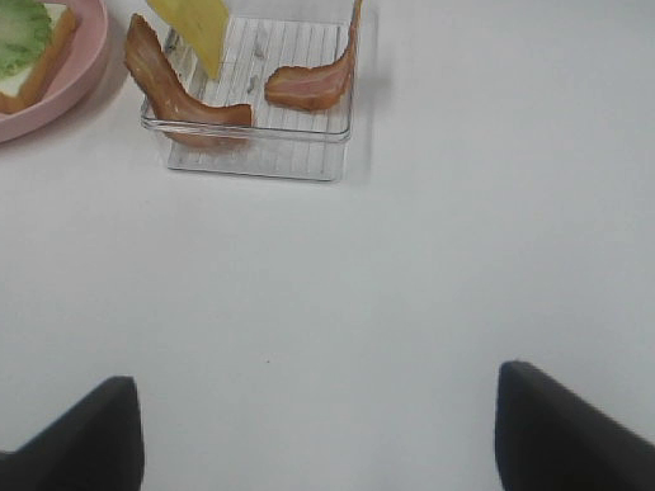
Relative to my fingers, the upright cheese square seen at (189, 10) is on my left.
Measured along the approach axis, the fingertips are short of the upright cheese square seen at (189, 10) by 386 millimetres.
